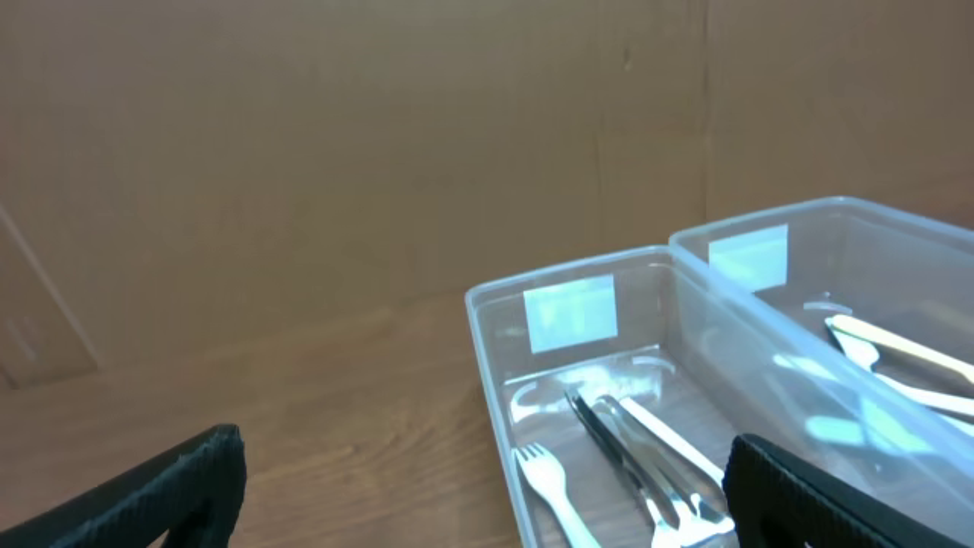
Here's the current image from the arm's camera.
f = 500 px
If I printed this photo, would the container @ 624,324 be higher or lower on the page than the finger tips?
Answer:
In the photo, the container @ 624,324 appears higher than the finger tips.
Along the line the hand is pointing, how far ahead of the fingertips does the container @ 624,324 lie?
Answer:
Projected onto the approach axis, the distance from the fingertips to the container @ 624,324 comes to 31.5 centimetres.
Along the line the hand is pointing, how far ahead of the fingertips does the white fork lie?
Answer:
Projected onto the approach axis, the distance from the fingertips to the white fork comes to 17.6 centimetres.
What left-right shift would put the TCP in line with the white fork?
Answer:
Lining my fingers up with the white fork takes a sideways move of 3.7 centimetres right.
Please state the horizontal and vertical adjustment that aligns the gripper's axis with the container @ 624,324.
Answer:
The sideways and vertical offset from the gripper's axis to the container @ 624,324 is 12.3 centimetres right and 16.7 centimetres down.
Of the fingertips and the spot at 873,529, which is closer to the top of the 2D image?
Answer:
The fingertips are closer to the top edge than the spot at 873,529.
